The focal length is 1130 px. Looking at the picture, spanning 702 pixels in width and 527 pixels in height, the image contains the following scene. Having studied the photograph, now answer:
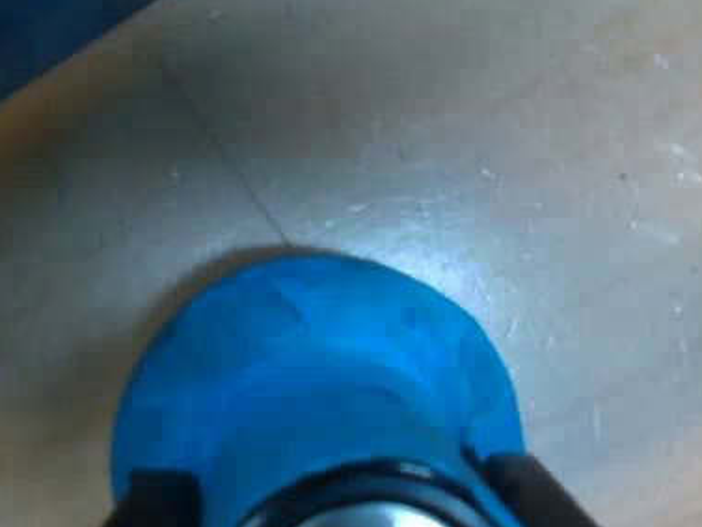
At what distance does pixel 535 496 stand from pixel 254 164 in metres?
0.060

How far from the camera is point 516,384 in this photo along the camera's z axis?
0.501 ft

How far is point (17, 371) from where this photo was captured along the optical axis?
0.459 feet

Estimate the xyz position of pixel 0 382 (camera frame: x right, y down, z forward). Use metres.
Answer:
(-0.044, 0.015, 0.139)

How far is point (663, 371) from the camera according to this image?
0.157 m

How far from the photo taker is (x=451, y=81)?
150 millimetres

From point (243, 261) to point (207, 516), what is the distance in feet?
0.185

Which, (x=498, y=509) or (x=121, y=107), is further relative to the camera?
(x=121, y=107)

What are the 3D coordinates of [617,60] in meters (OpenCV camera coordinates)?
(0.035, -0.027, 0.154)

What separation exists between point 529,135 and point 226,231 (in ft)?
0.139

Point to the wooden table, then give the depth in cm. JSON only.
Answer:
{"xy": [654, 110], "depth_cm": 15.5}

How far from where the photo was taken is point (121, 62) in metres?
0.141

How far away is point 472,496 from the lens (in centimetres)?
7.8

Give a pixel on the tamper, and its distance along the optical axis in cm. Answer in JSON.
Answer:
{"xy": [310, 371], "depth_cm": 11.5}

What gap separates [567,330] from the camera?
6.06 inches

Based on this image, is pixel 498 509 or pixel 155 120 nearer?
pixel 498 509

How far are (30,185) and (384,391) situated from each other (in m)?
0.058

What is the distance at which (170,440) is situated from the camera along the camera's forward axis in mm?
123
